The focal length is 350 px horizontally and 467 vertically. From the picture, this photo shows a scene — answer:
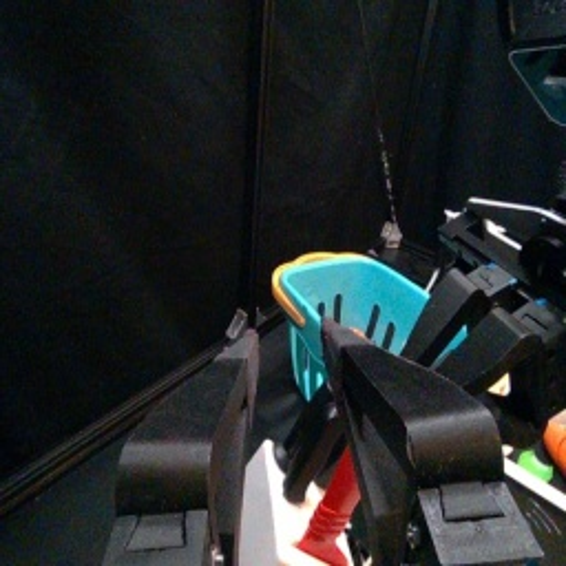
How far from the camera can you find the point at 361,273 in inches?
20.36

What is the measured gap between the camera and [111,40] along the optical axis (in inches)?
12.49

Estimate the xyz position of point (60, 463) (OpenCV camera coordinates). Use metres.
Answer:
(-0.220, 0.131, 0.338)

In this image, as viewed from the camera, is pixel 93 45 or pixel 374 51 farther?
pixel 374 51

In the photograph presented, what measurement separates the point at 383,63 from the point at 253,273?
0.513 m

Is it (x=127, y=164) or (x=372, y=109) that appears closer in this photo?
(x=127, y=164)

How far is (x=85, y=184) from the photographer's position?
324mm

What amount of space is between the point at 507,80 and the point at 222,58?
76.6 cm

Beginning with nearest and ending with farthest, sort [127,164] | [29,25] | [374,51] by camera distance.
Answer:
1. [29,25]
2. [127,164]
3. [374,51]

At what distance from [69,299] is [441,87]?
3.134ft

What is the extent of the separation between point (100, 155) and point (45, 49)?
7.4 cm

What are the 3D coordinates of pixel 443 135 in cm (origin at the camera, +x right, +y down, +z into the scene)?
(43.4, -30.7, 93.9)

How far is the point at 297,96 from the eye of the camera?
0.557 metres

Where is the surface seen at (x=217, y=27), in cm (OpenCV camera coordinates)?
(-7.8, -22.8, 40.4)

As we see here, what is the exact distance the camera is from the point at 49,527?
0.303 meters

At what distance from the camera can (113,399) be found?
39.4 centimetres

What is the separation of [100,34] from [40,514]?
330mm

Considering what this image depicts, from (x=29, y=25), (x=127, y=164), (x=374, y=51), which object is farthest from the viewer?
(x=374, y=51)

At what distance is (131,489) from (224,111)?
0.419m

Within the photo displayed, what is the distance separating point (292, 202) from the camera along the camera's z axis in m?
0.604

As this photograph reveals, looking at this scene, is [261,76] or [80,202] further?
[261,76]

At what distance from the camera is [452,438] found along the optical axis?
0.072 m

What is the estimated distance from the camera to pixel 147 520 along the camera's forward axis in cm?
6.9
